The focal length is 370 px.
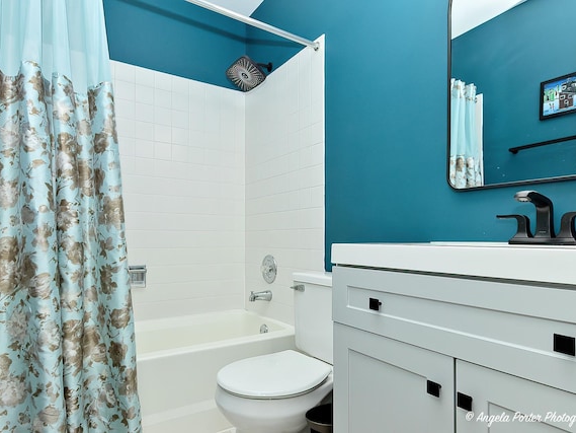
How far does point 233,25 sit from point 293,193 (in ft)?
4.90

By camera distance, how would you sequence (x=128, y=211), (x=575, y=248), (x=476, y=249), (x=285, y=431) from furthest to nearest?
(x=128, y=211) > (x=285, y=431) > (x=476, y=249) > (x=575, y=248)

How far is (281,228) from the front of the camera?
7.81ft

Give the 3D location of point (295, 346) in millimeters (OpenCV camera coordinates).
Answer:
(39, 710, 2043)

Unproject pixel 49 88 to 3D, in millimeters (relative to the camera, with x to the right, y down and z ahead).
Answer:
(-890, -475, 1392)

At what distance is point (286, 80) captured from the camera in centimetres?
237

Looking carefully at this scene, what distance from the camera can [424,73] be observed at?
1.49 meters

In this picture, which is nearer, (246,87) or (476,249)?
(476,249)

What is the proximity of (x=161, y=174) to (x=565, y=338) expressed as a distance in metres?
2.32

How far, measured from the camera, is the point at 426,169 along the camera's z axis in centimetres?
148

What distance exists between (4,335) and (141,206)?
1.25m

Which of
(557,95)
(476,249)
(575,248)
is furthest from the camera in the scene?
(557,95)

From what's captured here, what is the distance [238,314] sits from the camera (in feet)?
8.85

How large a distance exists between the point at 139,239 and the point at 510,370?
2189mm

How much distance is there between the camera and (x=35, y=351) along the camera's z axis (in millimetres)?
1287

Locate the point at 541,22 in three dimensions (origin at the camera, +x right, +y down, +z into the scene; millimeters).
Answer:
(796, -608, 1169)

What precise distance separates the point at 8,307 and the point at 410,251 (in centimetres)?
132

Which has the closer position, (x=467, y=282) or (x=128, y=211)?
(x=467, y=282)

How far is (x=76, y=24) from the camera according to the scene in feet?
4.88

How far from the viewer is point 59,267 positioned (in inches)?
52.9

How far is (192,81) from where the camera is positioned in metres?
2.64

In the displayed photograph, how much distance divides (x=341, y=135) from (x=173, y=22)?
1563mm

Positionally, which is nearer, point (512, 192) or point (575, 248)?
point (575, 248)
